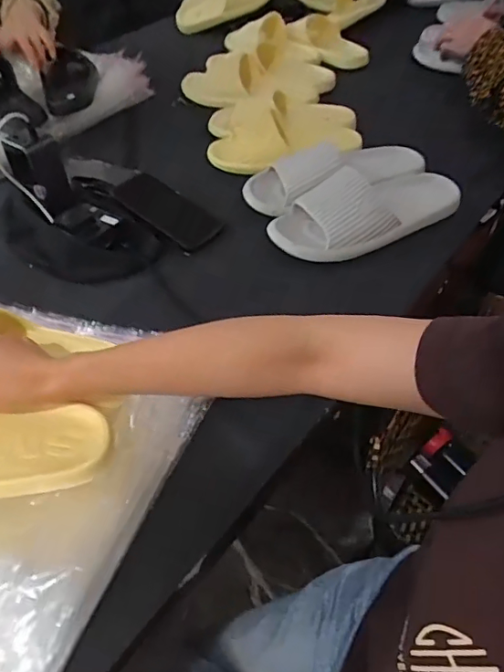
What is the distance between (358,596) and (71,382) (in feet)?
1.313

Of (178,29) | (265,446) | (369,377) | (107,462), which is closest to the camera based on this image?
(369,377)

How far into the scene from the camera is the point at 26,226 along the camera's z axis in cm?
71.7

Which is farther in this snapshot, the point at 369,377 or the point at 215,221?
the point at 215,221

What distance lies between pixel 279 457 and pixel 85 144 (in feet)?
2.252

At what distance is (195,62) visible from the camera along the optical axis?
1463mm

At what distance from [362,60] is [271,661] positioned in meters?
1.184

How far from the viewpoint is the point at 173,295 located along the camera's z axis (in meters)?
0.667

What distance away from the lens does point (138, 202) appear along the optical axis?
73.2 centimetres

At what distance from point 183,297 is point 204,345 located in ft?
0.875

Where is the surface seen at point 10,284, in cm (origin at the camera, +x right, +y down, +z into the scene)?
(-32.2, -6.9, 68.5)

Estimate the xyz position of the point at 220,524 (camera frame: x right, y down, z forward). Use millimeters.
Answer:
(-30, 182, 496)

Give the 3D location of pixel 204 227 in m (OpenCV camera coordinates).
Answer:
(-0.067, -0.153, 0.728)

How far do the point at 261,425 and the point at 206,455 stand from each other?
62mm

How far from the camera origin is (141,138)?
90.1 cm

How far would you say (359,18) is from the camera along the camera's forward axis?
141.0 centimetres

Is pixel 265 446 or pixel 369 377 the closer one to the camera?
pixel 369 377

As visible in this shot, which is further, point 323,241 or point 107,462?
point 323,241

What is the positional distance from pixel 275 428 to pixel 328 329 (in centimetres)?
15.1

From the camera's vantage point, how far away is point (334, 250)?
67.6cm

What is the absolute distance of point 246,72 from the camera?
104.1 centimetres

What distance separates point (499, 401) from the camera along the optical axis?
0.326 meters

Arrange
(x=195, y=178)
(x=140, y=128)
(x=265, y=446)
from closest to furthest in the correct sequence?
1. (x=265, y=446)
2. (x=195, y=178)
3. (x=140, y=128)
